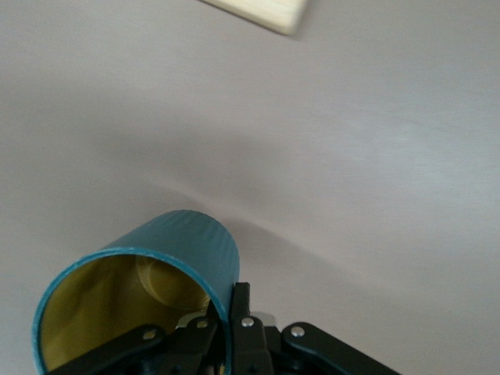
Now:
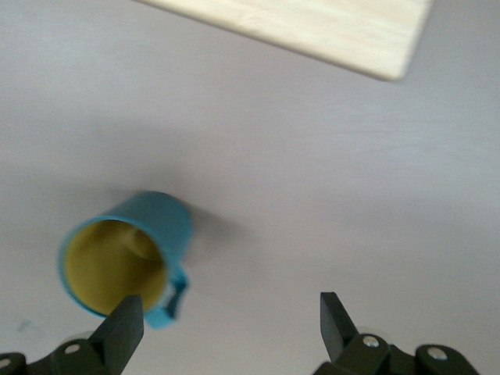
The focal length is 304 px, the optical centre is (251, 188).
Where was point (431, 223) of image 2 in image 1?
[331, 216]
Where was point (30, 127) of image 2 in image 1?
out of view
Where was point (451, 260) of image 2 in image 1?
[354, 269]
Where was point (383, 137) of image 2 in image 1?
[276, 100]
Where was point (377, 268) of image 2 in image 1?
[260, 263]
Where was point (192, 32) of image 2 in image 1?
out of view
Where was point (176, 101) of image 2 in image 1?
[47, 31]
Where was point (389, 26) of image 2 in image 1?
out of view
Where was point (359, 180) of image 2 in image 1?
[245, 150]
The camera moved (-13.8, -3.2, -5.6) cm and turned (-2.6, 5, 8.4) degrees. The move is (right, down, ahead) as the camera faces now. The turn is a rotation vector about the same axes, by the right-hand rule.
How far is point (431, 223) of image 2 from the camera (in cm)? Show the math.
Match in image 1: (331, 216)
Lens distortion: small
Without the rotation = (331, 216) rotated by (2.6, -5, -8.4) degrees = (305, 192)
Parallax in x = 305 - 431 = -126 px
Pixels from centre = 305 - 251 = 54 px
Depth = (focal length * move right - pixels from centre * move ahead) / parallax = (304 * (-13.8) - 54 * (-5.6)) / (-126) = (-4195.2 - (-302.4)) / (-126) = -3892.8 / (-126) = 30.9 cm
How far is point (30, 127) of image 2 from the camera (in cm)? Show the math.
Match in image 1: out of view, so can't triangulate
Depth by eye ~ 29.0 cm
